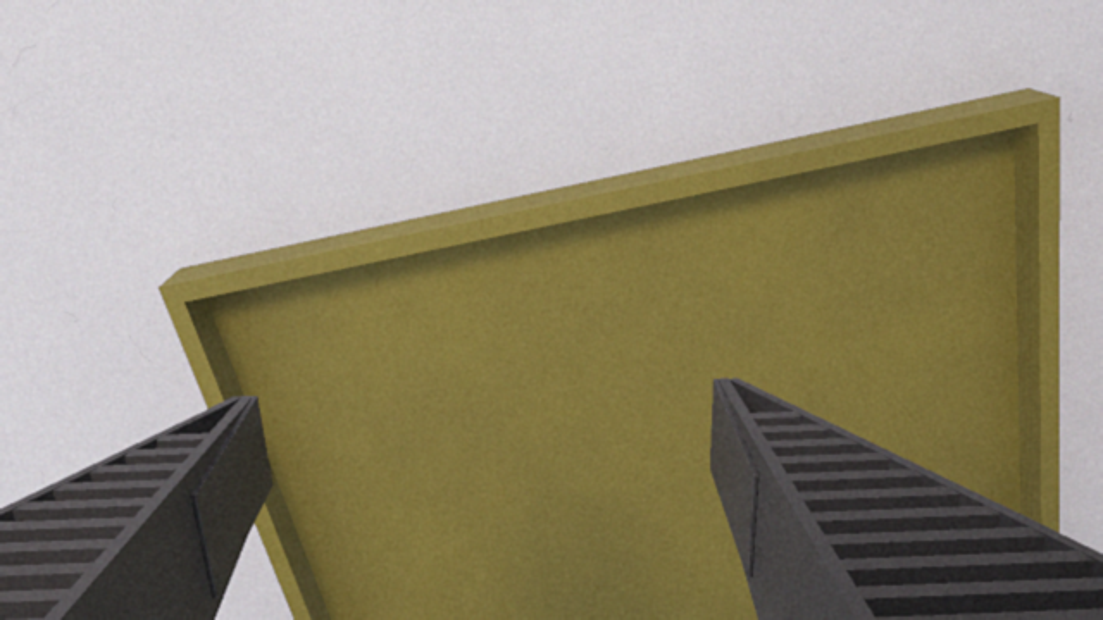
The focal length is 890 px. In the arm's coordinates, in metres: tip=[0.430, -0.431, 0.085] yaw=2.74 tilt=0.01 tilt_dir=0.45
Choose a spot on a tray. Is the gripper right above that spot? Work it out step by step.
Tray: pixel (609, 348)
Going straight down, the gripper lands at: (510, 227)
Offset right in the image ≈ 0.028 m
Offset up in the image ≈ -0.045 m
Image right, in the arm's axes = (cos(yaw), sin(yaw)) = (cos(2.74), sin(2.74)) = (-0.920, 0.391)
Image up, in the arm's axes = (-sin(yaw), cos(yaw)) = (-0.391, -0.920)
Move = offset right × image right + offset up × image up = 0.028 × (-0.920, 0.391) + (-0.045) × (-0.391, -0.920) = (-0.008, 0.052) m
Target = tip + move = (0.430, -0.431) + (-0.008, 0.052) = (0.422, -0.379) m
Distance to move = √((-0.008)² + 0.052²) = 0.053 m
Lined up (within 0.02 m)? 0.053 ≥ 0.02, so no
